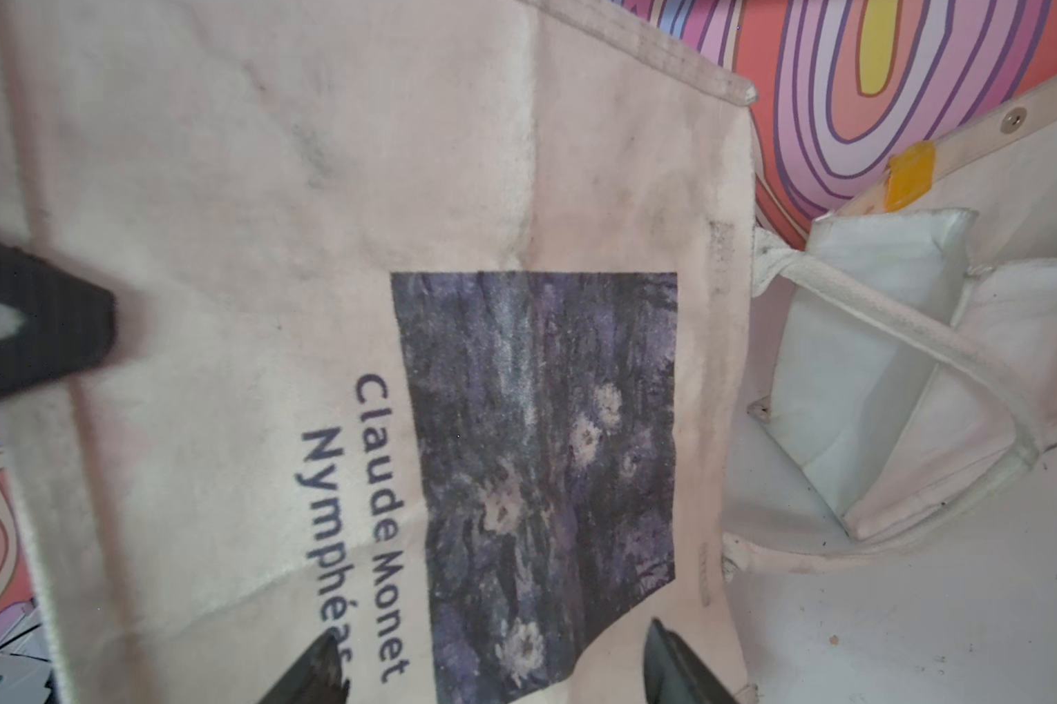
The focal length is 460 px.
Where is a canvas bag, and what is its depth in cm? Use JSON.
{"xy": [401, 200], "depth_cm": 14.8}
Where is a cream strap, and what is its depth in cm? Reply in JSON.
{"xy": [778, 261], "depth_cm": 24.2}
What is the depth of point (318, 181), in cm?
13.5
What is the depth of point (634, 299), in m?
0.214
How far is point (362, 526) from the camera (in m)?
0.152
